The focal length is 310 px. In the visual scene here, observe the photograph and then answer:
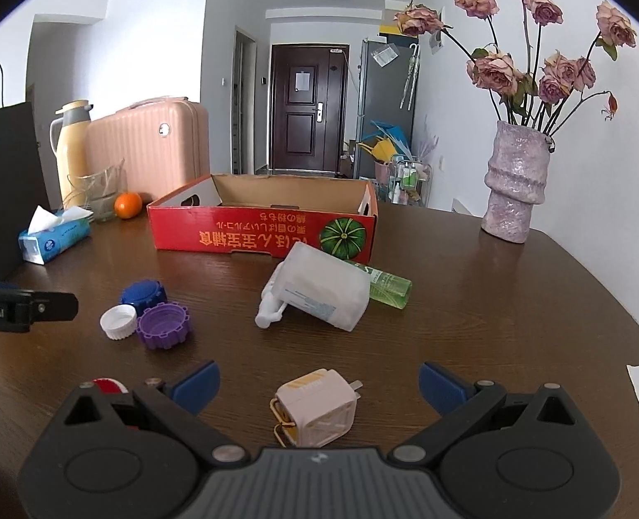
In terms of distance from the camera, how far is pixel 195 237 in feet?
1.362

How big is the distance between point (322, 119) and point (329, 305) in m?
4.774

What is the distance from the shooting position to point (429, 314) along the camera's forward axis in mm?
319

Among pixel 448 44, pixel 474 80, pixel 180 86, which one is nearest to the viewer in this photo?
pixel 474 80

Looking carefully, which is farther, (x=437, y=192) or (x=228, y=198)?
(x=437, y=192)

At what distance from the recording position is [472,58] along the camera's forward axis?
1.340 feet

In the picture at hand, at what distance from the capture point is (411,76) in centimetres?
256.0

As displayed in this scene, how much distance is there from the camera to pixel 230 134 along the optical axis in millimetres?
3355

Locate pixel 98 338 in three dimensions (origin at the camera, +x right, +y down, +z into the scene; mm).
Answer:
(-228, 75, 250)

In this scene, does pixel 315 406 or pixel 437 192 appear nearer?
pixel 315 406

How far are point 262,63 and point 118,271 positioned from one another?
181.24 inches

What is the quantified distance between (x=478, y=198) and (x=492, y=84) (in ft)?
3.123

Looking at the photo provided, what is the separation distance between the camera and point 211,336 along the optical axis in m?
0.271

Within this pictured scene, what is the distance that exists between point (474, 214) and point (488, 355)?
45.57 inches

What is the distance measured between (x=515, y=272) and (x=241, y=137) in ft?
13.226

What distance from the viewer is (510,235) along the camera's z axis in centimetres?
54.7

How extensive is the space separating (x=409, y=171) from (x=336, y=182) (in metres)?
1.477

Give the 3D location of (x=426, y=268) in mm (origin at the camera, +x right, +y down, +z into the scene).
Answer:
(149, 11, 416)

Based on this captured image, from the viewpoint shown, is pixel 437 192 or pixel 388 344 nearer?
pixel 388 344

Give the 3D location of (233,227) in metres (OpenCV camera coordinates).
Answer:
(-0.115, -0.044, 0.402)

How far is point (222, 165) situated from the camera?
3293mm

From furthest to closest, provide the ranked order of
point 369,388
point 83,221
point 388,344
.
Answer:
point 83,221 → point 388,344 → point 369,388

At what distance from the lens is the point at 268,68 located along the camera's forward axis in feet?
13.608
